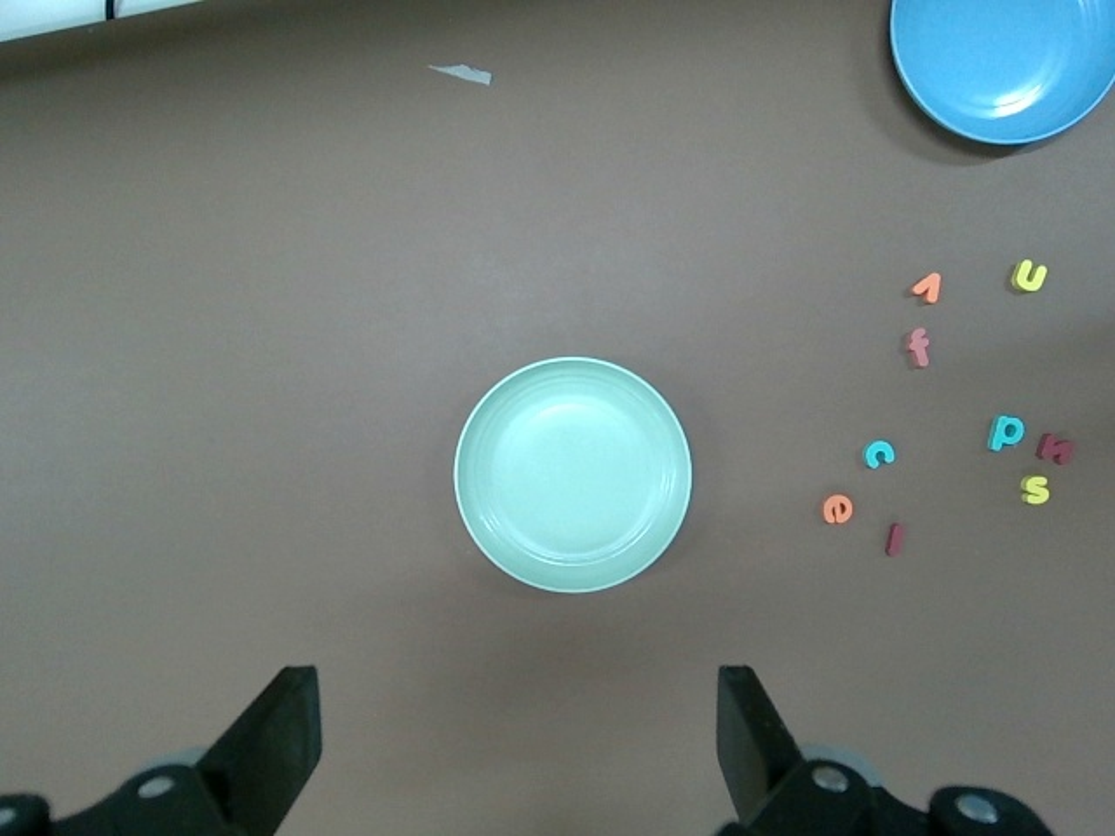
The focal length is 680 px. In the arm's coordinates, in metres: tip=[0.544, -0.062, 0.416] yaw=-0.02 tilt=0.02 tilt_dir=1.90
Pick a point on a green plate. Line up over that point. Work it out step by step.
Green plate: pixel (575, 469)
Going straight down, the gripper lands at: (554, 463)
Gap right in the image: about 0.018 m
Gap up in the image: about -0.006 m
Image right, in the arm's axes = (cos(yaw), sin(yaw)) = (cos(-0.02), sin(-0.02)) = (1.000, -0.020)
Image up, in the arm's axes = (-sin(yaw), cos(yaw)) = (0.020, 1.000)
Move = gap right * image right + gap up * image up = 0.018 * (1.000, -0.020) + (-0.006) * (0.020, 1.000) = (0.018, -0.006) m
Goal = tip + move = (0.544, -0.062) + (0.018, -0.006) = (0.562, -0.068) m
Length of the move = sqrt(0.018^2 + (-0.006)^2) = 0.019 m
Lined up before the move (within 0.02 m)? 0.019 < 0.02, so yes
